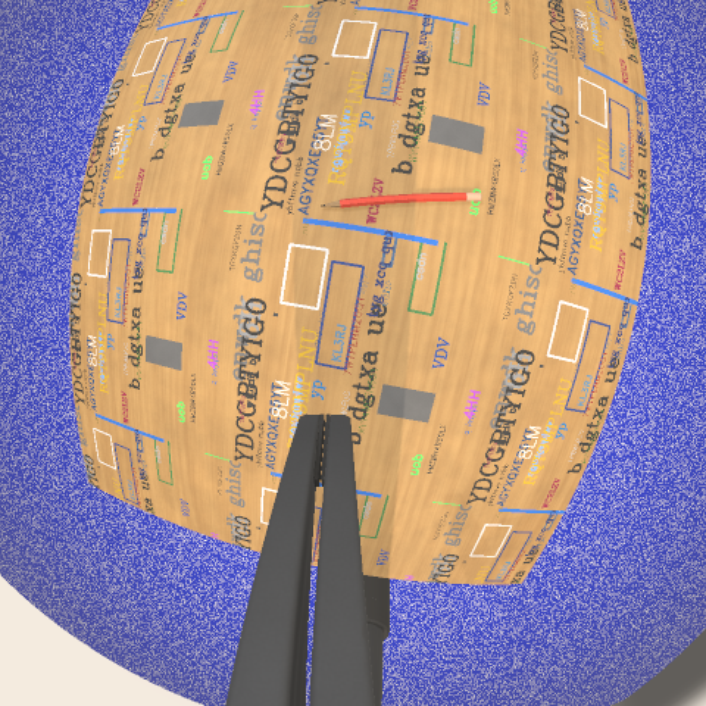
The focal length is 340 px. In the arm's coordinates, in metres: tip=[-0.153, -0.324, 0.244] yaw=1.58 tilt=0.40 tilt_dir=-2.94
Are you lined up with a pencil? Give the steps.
Pencil: pixel (406, 199)
Spot straight below the gripper: (361, 330)
Gap right in the picture ~ 0.039 m
Gap up in the picture ~ 0.116 m
Picture right, in the arm's axes = (cos(yaw), sin(yaw)) = (cos(1.58), sin(1.58)) = (-0.009, 1.000)
Picture up, in the arm's axes = (-sin(yaw), cos(yaw)) = (-1.000, -0.009)
Move = gap right * picture right + gap up * picture up = 0.039 * (-0.009, 1.000) + 0.116 * (-1.000, -0.009) = (-0.116, 0.038) m
Target = tip + move = (-0.153, -0.324) + (-0.116, 0.038) = (-0.269, -0.286) m
Length of the move = sqrt((-0.116)**2 + 0.038**2) = 0.122 m
Lined up (within 0.02 m)? 0.122 >= 0.02, so no
